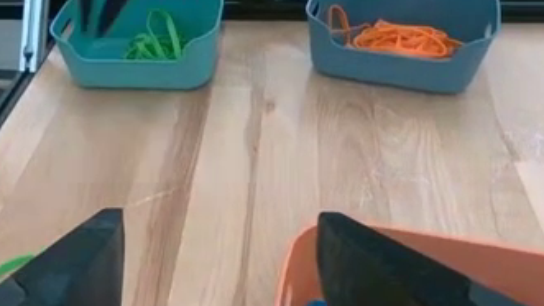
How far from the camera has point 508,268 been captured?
11.79 inches

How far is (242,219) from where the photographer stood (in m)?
0.377

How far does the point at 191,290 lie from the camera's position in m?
0.333

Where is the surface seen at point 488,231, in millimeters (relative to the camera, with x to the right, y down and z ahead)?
(139, 51, 381)

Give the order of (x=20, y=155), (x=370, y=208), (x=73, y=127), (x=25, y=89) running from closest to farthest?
(x=370, y=208) → (x=20, y=155) → (x=73, y=127) → (x=25, y=89)

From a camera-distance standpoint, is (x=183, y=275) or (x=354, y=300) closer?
(x=354, y=300)

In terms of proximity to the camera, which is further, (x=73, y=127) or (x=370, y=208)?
(x=73, y=127)

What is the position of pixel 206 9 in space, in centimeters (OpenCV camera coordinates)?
(-6.4, -13.9, 51.2)

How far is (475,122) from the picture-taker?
1.528ft

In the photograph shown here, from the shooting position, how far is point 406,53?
0.474 m

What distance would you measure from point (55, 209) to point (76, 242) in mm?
322

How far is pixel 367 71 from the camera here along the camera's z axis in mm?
491

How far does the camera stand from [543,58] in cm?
53.9

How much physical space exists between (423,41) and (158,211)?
27.0 cm

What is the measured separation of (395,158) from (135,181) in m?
0.199

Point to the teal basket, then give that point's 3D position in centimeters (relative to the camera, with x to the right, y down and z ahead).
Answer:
(137, 63), at (-12.0, -8.0, 46.1)

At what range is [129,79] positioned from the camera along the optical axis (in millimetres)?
474

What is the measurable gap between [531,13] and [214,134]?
35.8cm
